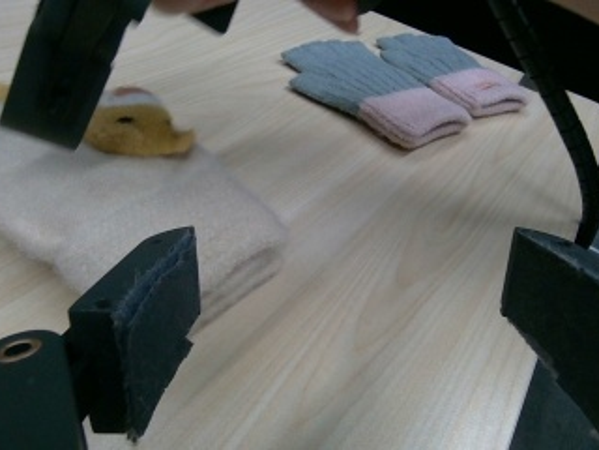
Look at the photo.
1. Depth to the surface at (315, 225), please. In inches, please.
8.7 inches
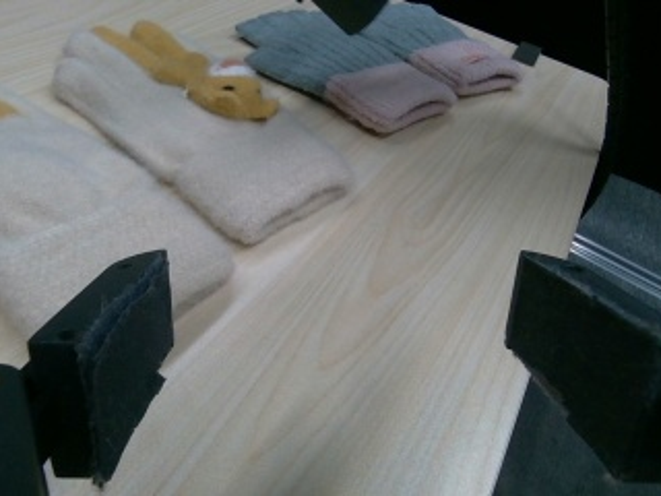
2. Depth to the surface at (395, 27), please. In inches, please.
14.6 inches
